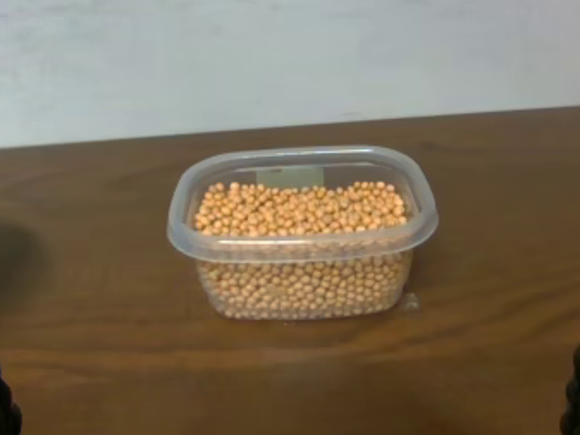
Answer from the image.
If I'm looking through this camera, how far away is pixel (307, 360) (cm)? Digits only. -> 32.7
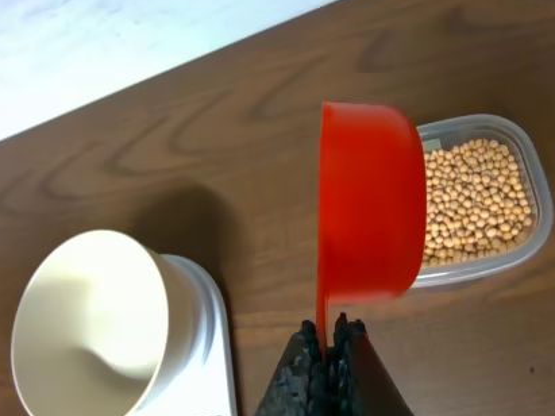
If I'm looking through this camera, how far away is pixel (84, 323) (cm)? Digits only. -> 45.1
